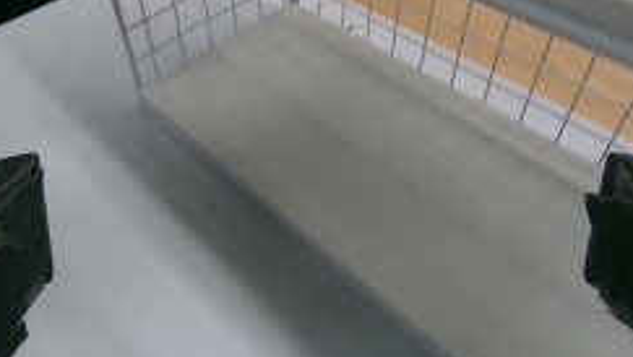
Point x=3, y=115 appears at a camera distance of 38.8 centimetres.
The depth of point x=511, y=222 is 31.4 centimetres.
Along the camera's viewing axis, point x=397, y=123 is 36.3 centimetres out.
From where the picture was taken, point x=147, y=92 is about 38.5 centimetres away.
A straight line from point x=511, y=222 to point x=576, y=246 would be 3.3 centimetres long.
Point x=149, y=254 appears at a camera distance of 31.7 centimetres.
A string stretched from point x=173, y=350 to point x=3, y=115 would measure 22.8 centimetres.
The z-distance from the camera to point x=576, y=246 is 30.4 centimetres.
